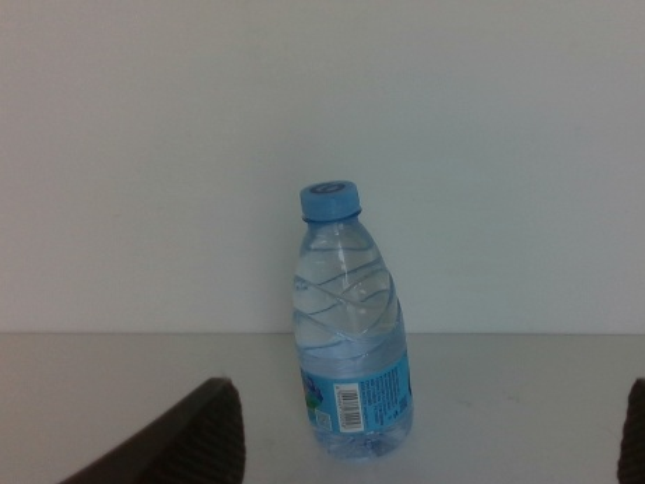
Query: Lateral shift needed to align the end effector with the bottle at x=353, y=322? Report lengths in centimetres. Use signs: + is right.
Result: -3.4
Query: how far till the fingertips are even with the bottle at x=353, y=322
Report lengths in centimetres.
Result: 22.9
